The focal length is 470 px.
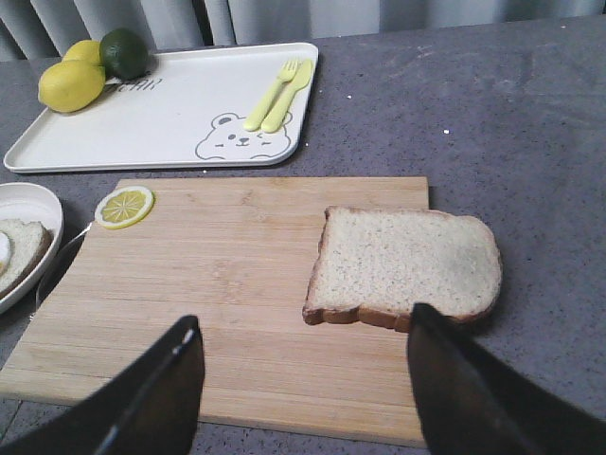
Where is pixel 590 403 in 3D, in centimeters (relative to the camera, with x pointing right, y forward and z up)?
(18.3, 29.6, -11.8)

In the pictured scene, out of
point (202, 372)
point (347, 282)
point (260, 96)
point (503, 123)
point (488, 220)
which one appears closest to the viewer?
point (202, 372)

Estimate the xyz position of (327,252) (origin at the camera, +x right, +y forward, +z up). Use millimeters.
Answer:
(22, 376, -29)

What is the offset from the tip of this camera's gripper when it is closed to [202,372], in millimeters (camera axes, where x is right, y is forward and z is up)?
(-26, -9, -4)

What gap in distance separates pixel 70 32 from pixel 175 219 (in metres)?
0.543

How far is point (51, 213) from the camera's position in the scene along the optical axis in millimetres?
480

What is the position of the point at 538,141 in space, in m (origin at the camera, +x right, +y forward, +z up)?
(0.240, 0.474, 0.075)

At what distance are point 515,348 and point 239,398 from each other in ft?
0.641

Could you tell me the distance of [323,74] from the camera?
0.636 m

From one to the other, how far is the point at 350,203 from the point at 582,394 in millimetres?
227

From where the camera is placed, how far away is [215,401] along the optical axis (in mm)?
321

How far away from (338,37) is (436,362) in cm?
68.5

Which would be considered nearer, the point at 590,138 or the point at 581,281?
the point at 581,281

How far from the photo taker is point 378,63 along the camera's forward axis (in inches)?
24.98

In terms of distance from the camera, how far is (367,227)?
388 millimetres

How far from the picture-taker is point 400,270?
354mm

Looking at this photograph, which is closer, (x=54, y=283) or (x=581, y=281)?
(x=581, y=281)

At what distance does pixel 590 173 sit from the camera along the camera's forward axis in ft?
1.417

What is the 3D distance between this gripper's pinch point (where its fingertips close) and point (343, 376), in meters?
0.218

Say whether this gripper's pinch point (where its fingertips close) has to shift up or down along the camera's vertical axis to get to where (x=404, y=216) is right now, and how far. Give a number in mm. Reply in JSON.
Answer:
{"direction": "up", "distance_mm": 32}

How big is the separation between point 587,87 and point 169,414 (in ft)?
1.912

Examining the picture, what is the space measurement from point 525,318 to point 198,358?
30.7 centimetres

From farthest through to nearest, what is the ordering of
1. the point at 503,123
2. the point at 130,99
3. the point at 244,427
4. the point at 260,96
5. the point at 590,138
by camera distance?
the point at 130,99 > the point at 260,96 > the point at 503,123 > the point at 590,138 > the point at 244,427

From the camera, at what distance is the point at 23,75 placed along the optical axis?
779 millimetres

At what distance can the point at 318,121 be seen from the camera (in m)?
0.560

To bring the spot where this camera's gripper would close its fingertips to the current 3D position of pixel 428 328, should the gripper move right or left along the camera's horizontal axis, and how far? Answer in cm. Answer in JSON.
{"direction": "right", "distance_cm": 2.4}

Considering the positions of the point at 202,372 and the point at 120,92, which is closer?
the point at 202,372
